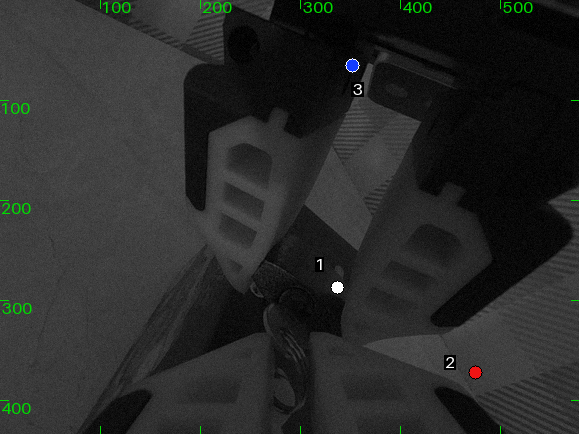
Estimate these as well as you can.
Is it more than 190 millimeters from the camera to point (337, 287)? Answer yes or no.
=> no
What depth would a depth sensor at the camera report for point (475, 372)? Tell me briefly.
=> 489 millimeters from the camera.
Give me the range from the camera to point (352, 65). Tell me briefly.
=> Its depth is about 76 millimeters.
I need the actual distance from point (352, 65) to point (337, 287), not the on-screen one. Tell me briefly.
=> The distance is about 63 millimeters.
